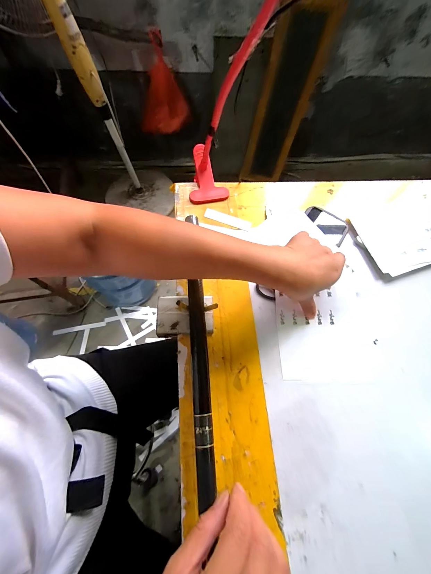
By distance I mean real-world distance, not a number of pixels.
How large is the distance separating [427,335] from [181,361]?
0.376 meters

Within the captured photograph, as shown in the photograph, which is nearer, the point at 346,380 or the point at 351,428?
the point at 351,428

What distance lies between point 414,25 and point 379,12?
0.170m

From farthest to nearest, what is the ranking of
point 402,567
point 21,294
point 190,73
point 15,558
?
point 190,73, point 21,294, point 402,567, point 15,558

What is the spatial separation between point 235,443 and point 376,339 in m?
0.253

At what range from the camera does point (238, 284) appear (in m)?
0.367

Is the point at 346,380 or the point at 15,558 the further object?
the point at 346,380

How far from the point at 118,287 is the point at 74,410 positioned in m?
0.577

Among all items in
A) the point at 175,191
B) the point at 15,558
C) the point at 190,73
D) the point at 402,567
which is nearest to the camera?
the point at 15,558

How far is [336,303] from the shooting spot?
13.87 inches

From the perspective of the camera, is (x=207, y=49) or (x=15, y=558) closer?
(x=15, y=558)

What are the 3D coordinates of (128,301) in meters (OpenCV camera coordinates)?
(-0.398, 0.068, 1.060)

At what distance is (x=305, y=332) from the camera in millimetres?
341

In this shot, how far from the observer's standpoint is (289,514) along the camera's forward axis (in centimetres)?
25.9

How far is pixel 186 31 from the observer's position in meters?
0.912

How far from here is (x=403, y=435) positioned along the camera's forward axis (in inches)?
11.53

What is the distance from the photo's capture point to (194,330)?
32.9cm

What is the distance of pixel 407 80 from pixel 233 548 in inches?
69.79

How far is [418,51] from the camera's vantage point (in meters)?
1.003

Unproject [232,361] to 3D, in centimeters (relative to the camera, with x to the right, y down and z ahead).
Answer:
(2.3, 10.4, 32.0)

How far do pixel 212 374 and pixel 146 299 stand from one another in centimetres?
81.7

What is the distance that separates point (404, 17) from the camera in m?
0.915

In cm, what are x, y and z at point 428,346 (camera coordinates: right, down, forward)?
(32.4, 9.1, 35.1)
